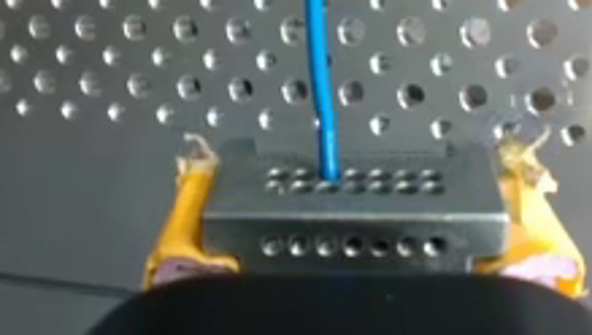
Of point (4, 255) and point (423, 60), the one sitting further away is point (4, 255).
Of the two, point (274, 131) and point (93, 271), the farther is point (93, 271).
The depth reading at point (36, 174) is 32.3 cm.
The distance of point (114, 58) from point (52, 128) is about 3.8 cm.
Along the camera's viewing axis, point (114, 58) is 30.2 cm out.
